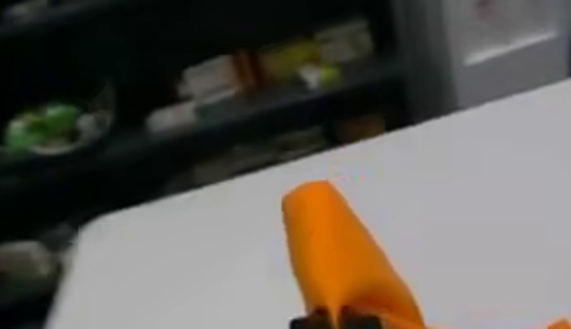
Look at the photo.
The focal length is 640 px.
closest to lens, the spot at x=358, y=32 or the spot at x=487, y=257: the spot at x=487, y=257
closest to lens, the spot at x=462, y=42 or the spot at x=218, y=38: the spot at x=462, y=42
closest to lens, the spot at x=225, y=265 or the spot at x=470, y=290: the spot at x=470, y=290
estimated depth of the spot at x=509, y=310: 441 millimeters
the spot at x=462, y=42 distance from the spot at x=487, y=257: 1172 millimeters
